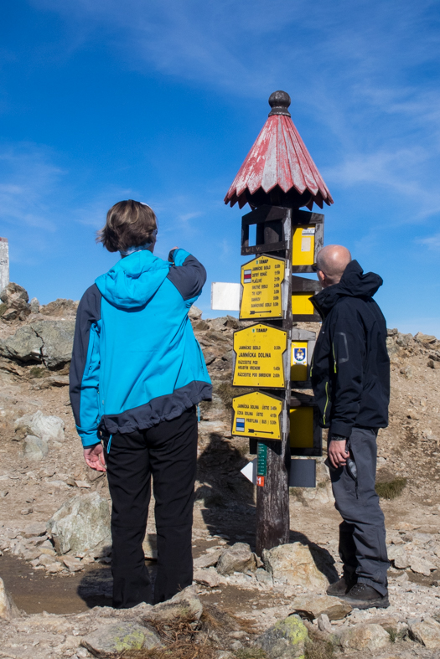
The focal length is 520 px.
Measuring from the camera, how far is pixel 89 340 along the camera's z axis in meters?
2.72

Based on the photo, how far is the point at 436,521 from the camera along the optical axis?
19.6 feet

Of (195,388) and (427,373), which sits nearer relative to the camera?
(195,388)

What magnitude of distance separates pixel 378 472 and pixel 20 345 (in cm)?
647

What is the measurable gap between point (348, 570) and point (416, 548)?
1.48 meters

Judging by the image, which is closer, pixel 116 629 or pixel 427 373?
pixel 116 629

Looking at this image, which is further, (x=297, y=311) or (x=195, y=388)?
(x=297, y=311)

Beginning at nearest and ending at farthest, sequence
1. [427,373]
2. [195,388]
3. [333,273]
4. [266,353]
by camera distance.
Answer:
1. [195,388]
2. [333,273]
3. [266,353]
4. [427,373]

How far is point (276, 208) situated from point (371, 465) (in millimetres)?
2360

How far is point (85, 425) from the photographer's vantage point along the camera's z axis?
2684 mm

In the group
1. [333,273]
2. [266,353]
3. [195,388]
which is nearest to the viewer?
[195,388]

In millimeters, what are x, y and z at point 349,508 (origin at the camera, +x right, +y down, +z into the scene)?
(832, 1149, 3312)

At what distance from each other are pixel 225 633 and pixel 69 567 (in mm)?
2081

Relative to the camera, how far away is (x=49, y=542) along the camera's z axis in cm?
474

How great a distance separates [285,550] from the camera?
3965 millimetres

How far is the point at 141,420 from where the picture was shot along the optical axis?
8.25 feet

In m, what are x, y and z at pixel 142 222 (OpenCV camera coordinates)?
(-0.40, -0.55, 2.66)

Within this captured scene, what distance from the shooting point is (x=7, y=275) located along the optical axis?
15734mm

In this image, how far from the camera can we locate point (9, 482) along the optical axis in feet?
21.7

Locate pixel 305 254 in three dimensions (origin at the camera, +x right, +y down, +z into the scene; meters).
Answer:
(0.76, -0.67, 4.61)

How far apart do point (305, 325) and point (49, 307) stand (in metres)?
6.25

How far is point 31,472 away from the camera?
6.94m

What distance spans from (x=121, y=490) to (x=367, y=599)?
1784 mm
